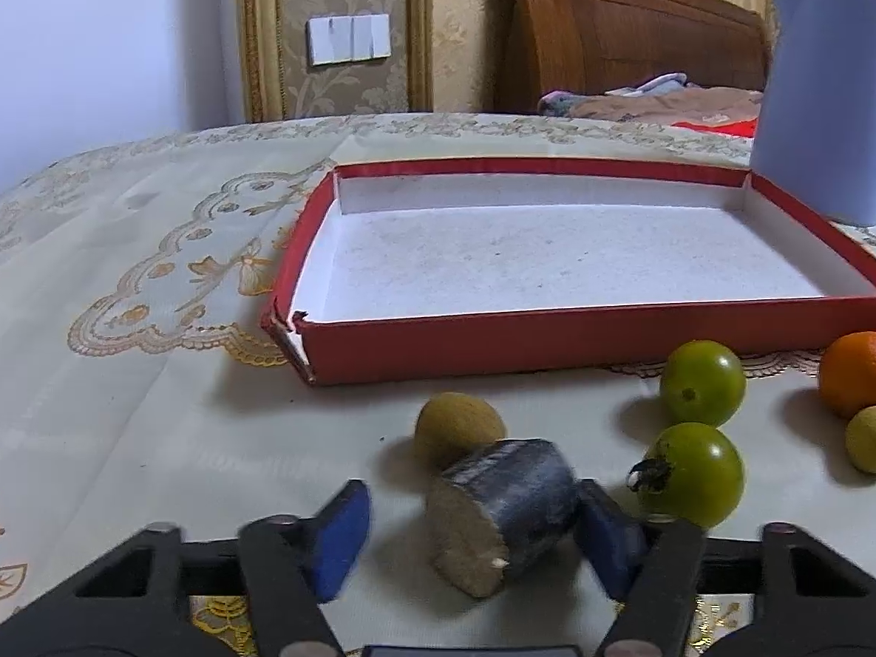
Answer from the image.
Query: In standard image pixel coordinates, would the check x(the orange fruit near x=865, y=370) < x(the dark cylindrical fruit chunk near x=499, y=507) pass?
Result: no
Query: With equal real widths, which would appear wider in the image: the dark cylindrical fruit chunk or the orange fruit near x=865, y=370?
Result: the dark cylindrical fruit chunk
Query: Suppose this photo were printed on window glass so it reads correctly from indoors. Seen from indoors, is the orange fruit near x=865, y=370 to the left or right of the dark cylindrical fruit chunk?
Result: right
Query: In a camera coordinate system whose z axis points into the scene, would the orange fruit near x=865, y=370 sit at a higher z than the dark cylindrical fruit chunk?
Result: yes
